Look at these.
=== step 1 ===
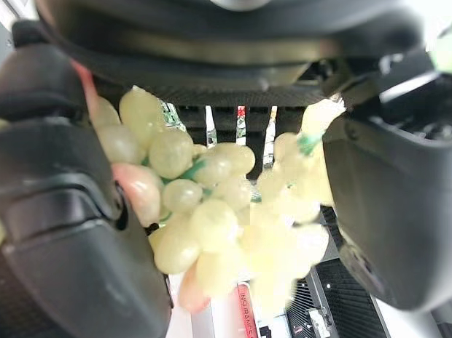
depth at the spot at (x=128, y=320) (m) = 0.074
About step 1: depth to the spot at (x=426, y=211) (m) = 0.056
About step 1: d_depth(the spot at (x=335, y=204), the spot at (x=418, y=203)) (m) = 0.030
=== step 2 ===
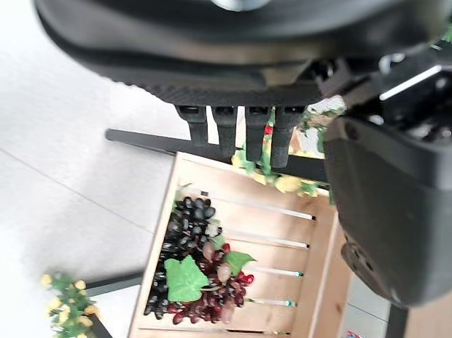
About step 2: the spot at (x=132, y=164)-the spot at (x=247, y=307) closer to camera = spot at (x=247, y=307)
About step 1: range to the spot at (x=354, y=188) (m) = 0.071
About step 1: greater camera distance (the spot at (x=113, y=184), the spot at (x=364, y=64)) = spot at (x=113, y=184)
